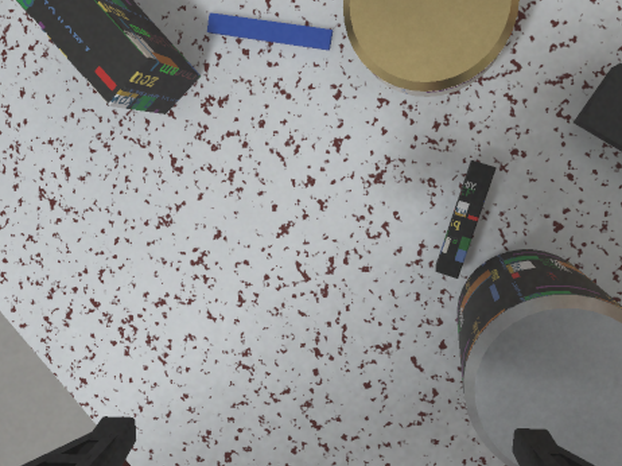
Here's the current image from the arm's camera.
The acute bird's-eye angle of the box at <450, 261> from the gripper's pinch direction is 75°.
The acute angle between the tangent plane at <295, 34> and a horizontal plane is 0°.
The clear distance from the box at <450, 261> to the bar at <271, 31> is 10.0 cm.
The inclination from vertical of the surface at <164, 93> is 0°.
